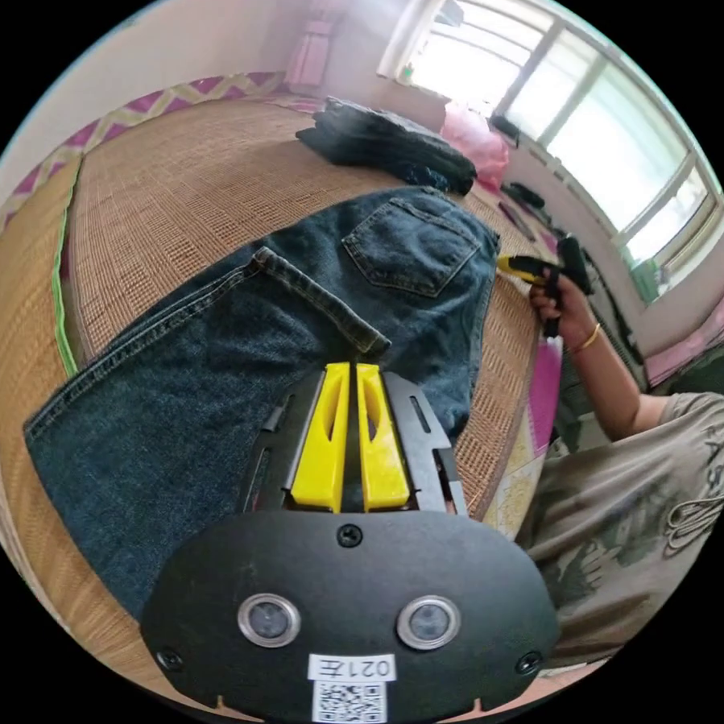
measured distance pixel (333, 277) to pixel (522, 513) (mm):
499
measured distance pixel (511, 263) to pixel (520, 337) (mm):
184
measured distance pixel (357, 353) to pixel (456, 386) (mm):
134
